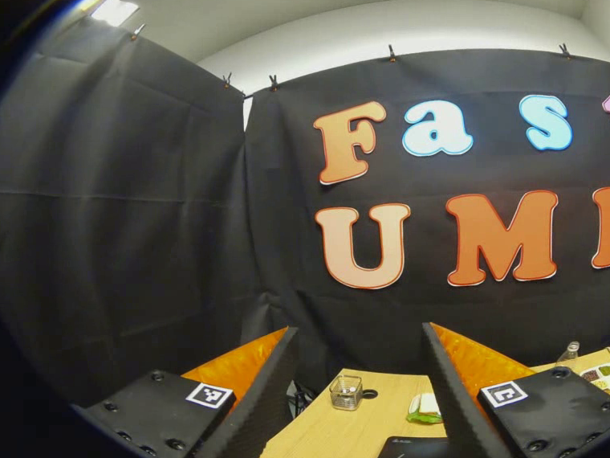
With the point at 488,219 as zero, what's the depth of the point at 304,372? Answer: ~35.5 cm
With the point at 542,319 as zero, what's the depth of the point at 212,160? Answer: ~38.1 cm
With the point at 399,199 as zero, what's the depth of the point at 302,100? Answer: ~22.8 cm
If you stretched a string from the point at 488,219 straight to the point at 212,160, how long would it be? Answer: ~97.0 cm
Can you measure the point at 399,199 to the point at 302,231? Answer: ~40.6 cm
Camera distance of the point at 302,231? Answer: ~100.9 cm
